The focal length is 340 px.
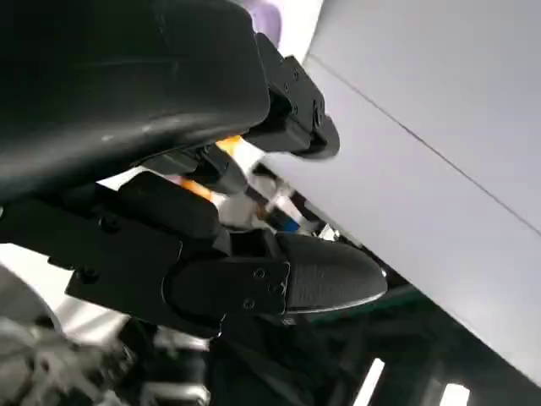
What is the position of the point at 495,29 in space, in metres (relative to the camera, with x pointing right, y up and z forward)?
(0.267, 0.213, 0.399)

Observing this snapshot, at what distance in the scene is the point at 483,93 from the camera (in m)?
0.46

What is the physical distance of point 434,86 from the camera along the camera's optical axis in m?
0.50

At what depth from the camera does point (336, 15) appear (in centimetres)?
51.9

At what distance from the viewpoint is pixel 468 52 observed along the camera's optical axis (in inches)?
17.15

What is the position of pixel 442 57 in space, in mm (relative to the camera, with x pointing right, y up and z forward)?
(234, 207, 462)

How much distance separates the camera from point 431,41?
45.8 centimetres

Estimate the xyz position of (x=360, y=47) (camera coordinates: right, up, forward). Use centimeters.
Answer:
(13.7, 25.1, 52.9)

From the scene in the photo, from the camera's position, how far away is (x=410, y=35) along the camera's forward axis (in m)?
0.47

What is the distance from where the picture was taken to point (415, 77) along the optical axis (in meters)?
0.51

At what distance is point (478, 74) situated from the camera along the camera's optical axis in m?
0.44

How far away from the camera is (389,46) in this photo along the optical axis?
50.0 centimetres
